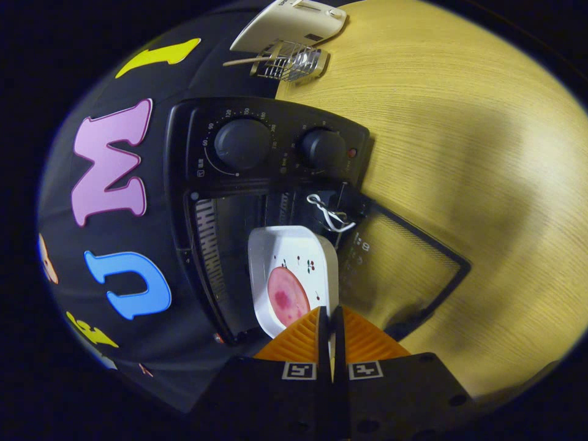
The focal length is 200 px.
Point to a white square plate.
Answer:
[297,257]

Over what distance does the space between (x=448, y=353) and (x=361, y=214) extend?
237mm

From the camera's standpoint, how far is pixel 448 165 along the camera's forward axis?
135 mm

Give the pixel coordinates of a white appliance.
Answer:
(294,24)

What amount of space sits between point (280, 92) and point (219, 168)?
37.8 centimetres

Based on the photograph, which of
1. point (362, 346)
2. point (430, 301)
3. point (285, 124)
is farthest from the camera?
point (430, 301)

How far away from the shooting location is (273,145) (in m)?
0.134

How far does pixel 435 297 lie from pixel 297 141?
21.6cm

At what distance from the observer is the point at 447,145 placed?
13.1cm

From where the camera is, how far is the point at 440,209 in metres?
0.150

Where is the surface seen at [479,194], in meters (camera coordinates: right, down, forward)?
(0.156, -0.029, 0.116)

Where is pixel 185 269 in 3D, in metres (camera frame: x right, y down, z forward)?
(-0.100, 0.048, 0.156)

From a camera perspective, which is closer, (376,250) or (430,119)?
(430,119)

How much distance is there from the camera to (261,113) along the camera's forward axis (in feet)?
0.388

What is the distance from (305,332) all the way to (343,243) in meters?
0.162

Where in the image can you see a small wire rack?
(291, 61)

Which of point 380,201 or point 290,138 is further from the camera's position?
point 380,201

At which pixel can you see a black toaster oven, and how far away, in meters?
(266, 153), 0.127 meters

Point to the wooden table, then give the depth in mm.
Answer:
[487,153], 101 mm

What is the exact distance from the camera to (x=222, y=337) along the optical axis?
231mm

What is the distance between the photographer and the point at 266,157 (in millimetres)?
136

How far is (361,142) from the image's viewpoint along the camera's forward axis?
17.5 centimetres
